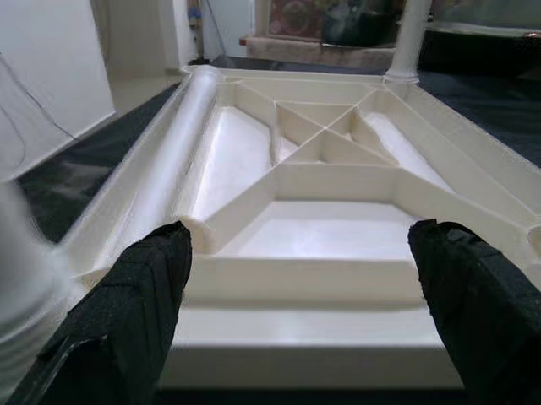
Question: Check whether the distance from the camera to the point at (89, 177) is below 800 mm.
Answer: yes

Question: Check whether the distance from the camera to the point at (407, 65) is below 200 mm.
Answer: no

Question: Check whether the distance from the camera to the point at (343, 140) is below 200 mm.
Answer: no

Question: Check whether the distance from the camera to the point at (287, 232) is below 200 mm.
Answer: no

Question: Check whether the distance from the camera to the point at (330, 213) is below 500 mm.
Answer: yes

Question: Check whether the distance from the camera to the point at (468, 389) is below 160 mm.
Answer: yes

